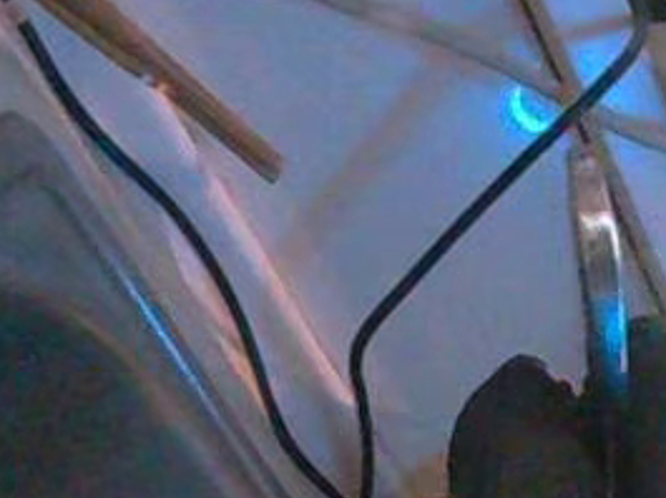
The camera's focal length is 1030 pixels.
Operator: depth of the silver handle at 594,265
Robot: About 8.3 centimetres.
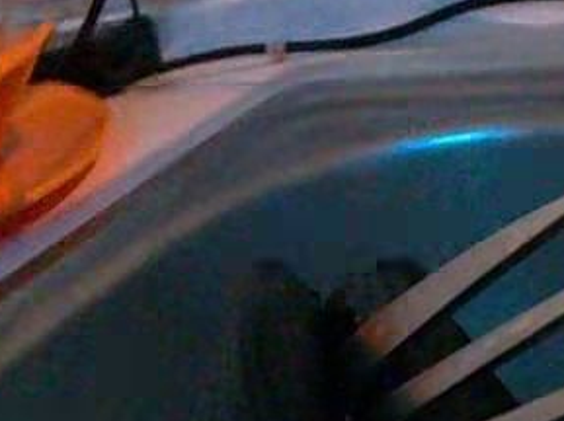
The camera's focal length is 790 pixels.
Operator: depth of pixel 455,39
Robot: About 34.6 centimetres.
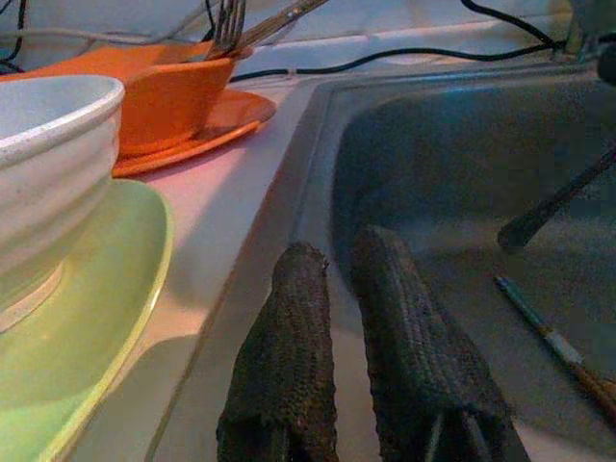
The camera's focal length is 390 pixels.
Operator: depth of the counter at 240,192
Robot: About 23.3 centimetres.
